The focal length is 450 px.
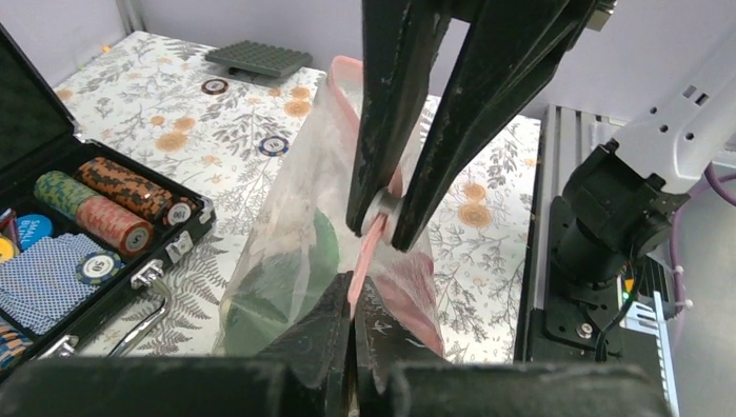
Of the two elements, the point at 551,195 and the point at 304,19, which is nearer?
the point at 551,195

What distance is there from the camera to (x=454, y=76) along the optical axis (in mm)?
104

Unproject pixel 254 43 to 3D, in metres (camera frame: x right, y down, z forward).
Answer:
(-0.196, -0.282, 0.783)

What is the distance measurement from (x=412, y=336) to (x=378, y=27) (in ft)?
0.22

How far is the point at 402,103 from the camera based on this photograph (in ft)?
0.38

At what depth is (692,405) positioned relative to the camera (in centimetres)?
39.5

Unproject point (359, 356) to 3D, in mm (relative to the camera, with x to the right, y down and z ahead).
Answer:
(-2, 26, 80)

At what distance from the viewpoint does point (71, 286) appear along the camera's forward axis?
16.08 inches

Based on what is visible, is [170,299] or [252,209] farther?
[252,209]

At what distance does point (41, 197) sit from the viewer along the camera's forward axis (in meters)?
0.47

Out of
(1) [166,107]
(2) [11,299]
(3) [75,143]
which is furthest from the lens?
(1) [166,107]

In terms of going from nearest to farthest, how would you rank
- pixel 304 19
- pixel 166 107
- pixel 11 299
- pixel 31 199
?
pixel 11 299 → pixel 31 199 → pixel 166 107 → pixel 304 19

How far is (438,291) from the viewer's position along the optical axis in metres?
0.47

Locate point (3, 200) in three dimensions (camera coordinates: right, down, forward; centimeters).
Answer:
(-38.7, -0.9, 46.9)

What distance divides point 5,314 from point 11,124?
0.754 ft

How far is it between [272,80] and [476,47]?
2.178 feet

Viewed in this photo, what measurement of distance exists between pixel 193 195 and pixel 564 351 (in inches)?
16.06

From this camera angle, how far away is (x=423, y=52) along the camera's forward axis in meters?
0.12

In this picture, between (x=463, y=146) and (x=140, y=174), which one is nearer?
(x=463, y=146)

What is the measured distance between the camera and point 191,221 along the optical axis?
45.8 cm

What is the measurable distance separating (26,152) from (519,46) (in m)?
0.59

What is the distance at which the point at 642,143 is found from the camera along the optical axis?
1.217ft

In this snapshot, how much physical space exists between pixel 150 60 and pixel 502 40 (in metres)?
0.78
